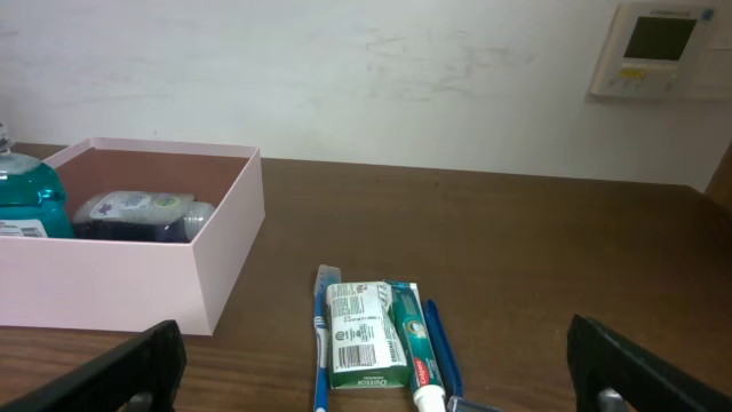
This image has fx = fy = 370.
<question>Set the gripper width for the green packet: how wide is it?</question>
<answer>4.8cm</answer>
<question>The mouthwash bottle at <34, 218> and the wall thermostat: which is further from the camera?</question>
<answer>The wall thermostat</answer>
<question>How far does the green packet lie from the point of view of this shot?</question>
<answer>25.1cm</answer>
<question>I'm wondering how far the green packet at <367, 365> is from the wall thermostat at <659, 32>.</question>
<answer>60.4cm</answer>
<question>Please, the length of the green packet?</question>
<answer>8.3cm</answer>
